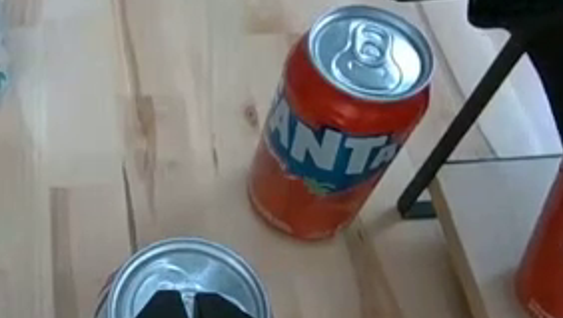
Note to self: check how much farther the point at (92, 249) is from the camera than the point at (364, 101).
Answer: 6.4 cm
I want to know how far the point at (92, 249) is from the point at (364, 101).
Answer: 16.6 cm
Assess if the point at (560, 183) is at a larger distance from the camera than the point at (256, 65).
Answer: No
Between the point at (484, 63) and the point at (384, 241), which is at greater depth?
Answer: The point at (484, 63)
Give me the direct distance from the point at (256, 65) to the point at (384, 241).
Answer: 14.3 cm
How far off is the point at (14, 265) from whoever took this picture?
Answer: 32.9 cm
